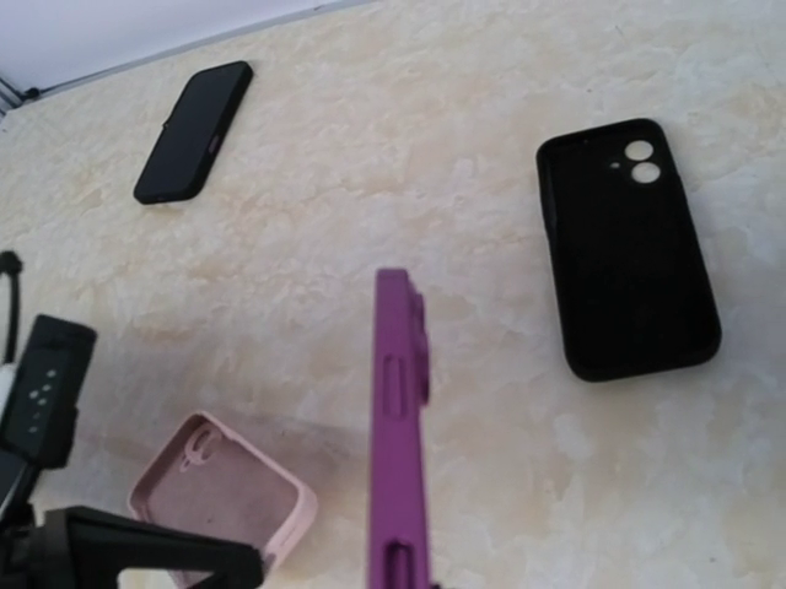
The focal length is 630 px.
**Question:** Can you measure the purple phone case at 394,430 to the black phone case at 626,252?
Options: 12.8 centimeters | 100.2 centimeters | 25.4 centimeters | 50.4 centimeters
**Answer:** 25.4 centimeters

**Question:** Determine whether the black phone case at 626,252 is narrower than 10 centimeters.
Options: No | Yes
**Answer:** Yes

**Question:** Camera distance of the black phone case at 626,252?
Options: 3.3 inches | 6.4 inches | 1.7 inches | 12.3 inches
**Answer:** 12.3 inches

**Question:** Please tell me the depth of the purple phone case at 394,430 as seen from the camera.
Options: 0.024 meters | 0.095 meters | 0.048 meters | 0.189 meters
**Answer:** 0.095 meters

